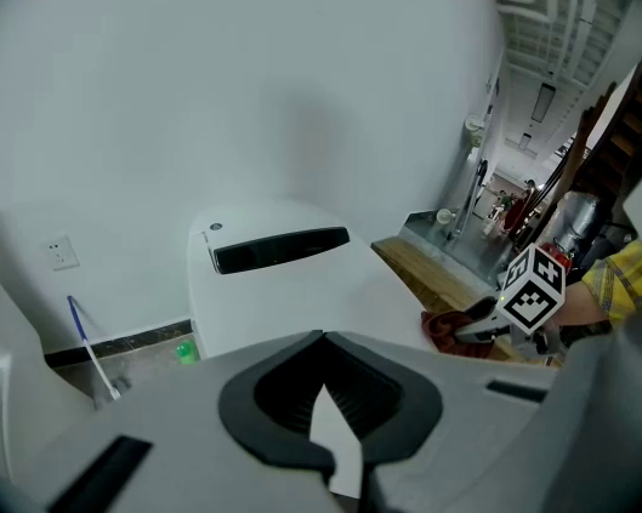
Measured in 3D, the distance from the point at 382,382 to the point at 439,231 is 164.5 centimeters.
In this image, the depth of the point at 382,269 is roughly 40.3 centimeters.
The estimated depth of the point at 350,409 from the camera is 8.6 centimeters.
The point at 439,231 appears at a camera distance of 136.6 centimeters.
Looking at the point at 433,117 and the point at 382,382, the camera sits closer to the point at 382,382.
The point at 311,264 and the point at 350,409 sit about 25.4 centimeters from each other.
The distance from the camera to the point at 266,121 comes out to 35.2 centimeters.
